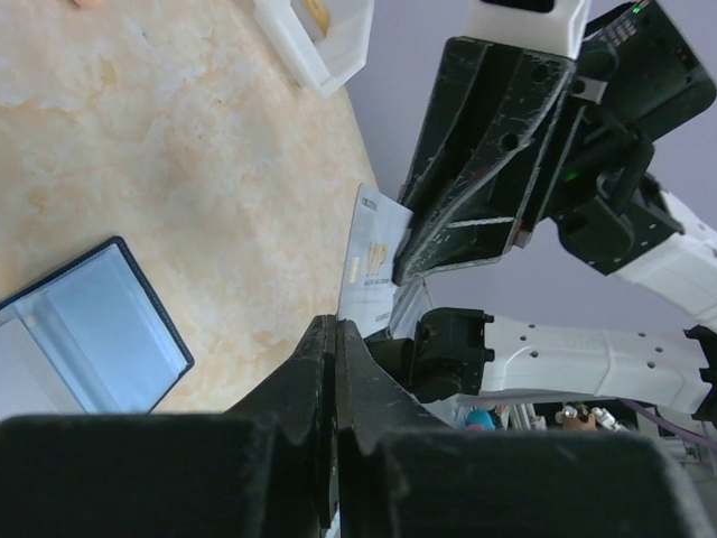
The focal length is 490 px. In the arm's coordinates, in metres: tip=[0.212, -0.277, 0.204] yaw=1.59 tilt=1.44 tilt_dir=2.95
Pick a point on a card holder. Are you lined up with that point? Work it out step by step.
Card holder: at (75, 350)
Going straight down, the gripper lands at: (14, 392)
Error right in the picture ≈ 0.026 m
Error up in the picture ≈ 0.028 m
Picture right, in the arm's axes = (cos(yaw), sin(yaw)) = (cos(1.59), sin(1.59)) = (-0.019, 1.000)
Picture up, in the arm's axes = (-sin(yaw), cos(yaw)) = (-1.000, -0.019)
Move = error right × picture right + error up × picture up = 0.026 × (-0.019, 1.000) + 0.028 × (-1.000, -0.019) = (-0.028, 0.025) m
Target = tip + move = (0.212, -0.277) + (-0.028, 0.025) = (0.184, -0.252) m
Distance to move = √((-0.028)² + 0.025²) = 0.038 m
Lined up (within 0.02 m)? 0.038 ≥ 0.02, so no
